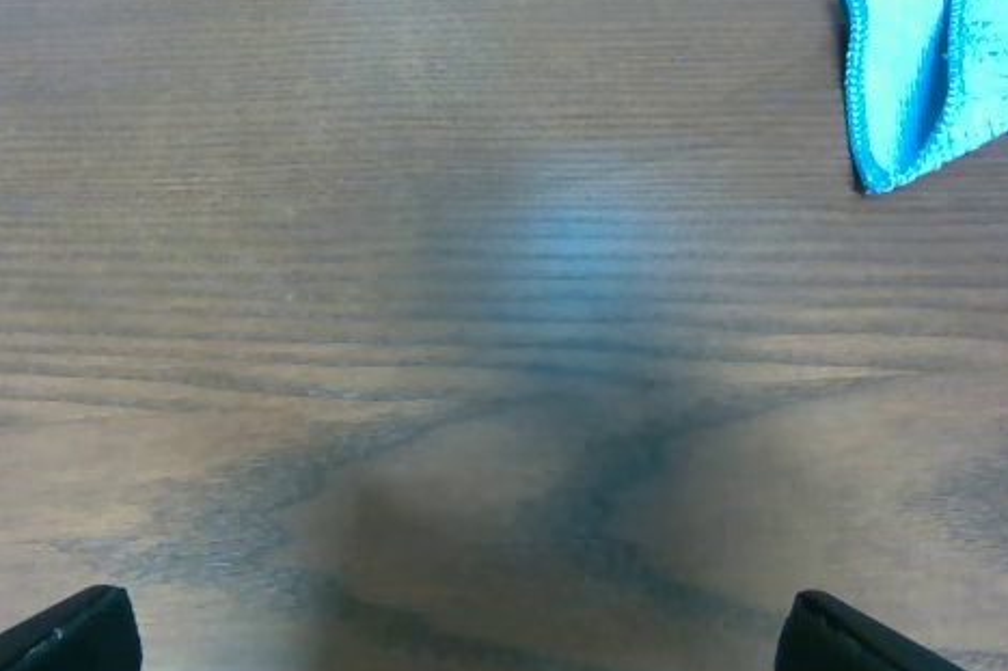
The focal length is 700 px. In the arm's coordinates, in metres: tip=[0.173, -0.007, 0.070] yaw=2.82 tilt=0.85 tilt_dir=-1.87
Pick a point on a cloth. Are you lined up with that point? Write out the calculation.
Cloth: pixel (981, 63)
Where the gripper would land, going straight down: (452, 646)
Gap right in the image ≈ 0.170 m
Gap up in the image ≈ 0.177 m
Image right, in the arm's axes = (cos(yaw), sin(yaw)) = (cos(2.82), sin(2.82)) = (-0.949, 0.316)
Image up, in the arm's axes = (-sin(yaw), cos(yaw)) = (-0.316, -0.949)
Move = gap right × image right + gap up × image up = 0.170 × (-0.949, 0.316) + 0.177 × (-0.316, -0.949) = (-0.217, -0.114) m
New position = tip + move = (0.173, -0.007) + (-0.217, -0.114) = (-0.044, -0.121) m
Length of the move = √((-0.217)² + (-0.114)²) = 0.245 m
Lined up (within 0.02 m)? 0.245 ≥ 0.02, so no
